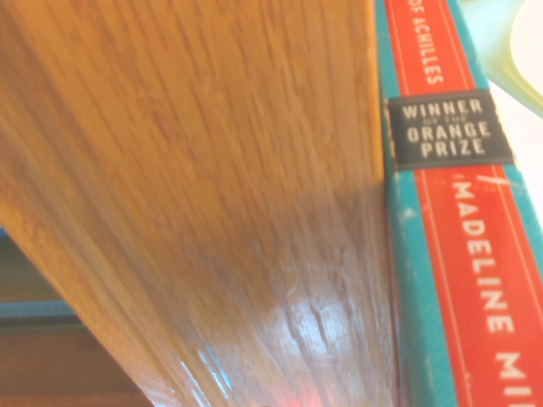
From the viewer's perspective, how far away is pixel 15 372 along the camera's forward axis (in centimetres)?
27.0

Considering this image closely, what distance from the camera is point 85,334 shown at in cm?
28.0

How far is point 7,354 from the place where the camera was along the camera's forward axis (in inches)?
10.91

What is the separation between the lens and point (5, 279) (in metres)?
0.253

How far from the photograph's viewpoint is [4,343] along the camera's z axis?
11.11 inches
